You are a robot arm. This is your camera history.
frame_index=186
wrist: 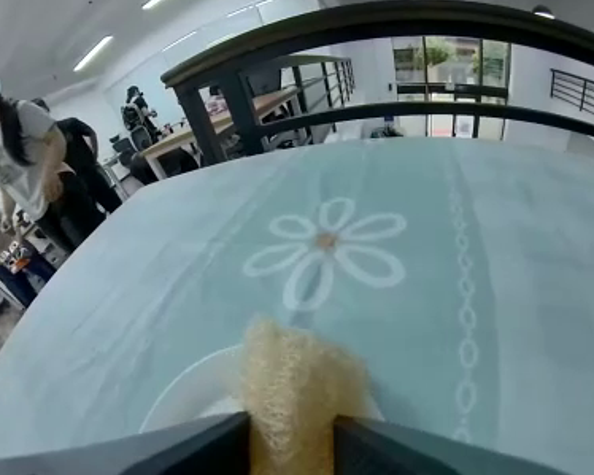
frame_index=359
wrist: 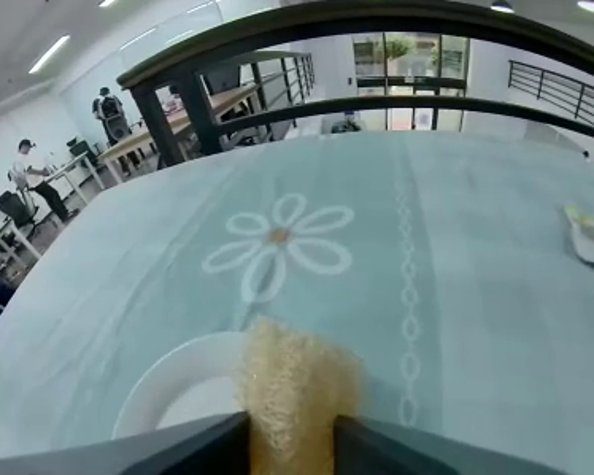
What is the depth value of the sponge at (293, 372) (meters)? about 0.088 meters
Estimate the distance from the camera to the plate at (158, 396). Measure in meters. about 0.122 meters
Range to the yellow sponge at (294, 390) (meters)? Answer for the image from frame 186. about 0.084 meters
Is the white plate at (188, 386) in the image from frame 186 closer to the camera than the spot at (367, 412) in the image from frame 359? no
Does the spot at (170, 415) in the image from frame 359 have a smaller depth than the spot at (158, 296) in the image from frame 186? yes
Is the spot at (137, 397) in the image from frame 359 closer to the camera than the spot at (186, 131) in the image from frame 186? yes
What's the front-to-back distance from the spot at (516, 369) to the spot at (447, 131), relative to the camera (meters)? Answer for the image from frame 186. about 4.806 meters
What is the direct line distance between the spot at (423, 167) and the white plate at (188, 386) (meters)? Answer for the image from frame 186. about 0.357 meters
